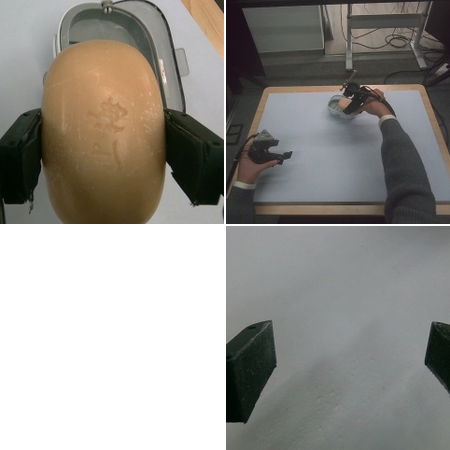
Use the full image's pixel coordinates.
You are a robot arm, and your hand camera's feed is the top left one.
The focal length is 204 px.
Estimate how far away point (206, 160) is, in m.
0.07
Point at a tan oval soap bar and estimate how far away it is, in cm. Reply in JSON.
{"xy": [103, 130], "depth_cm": 7.1}
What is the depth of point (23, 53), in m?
0.19
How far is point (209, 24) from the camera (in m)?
0.25
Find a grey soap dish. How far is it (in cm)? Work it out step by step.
Location: (168, 60)
Endpoints: (64, 13), (176, 62)
Apparent size = sqrt((176 - 64)^2 + (62 - 13)^2) = 122 px
Real size ≈ 9.7 cm
Distance = focal length * real size / apparent size = 204 * 9.7 / 122 = 16.2 cm
